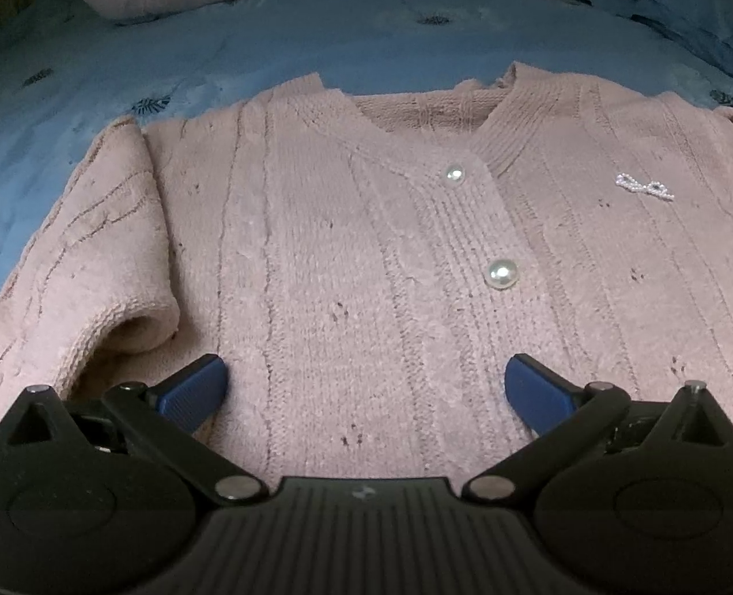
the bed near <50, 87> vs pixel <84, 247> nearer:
pixel <84, 247>
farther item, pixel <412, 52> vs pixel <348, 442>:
pixel <412, 52>
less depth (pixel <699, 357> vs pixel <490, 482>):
pixel <490, 482>
